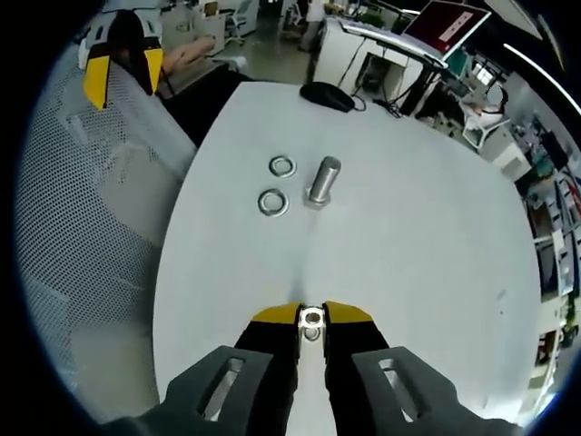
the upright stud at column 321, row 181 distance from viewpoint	18.9 centimeters
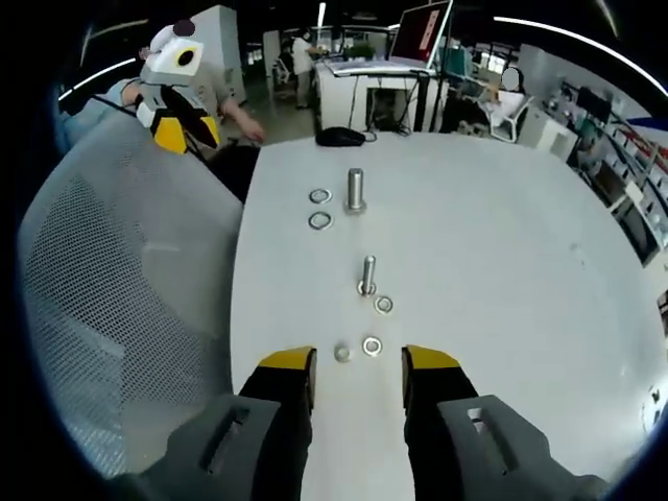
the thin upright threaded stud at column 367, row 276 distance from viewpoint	20.5 centimeters
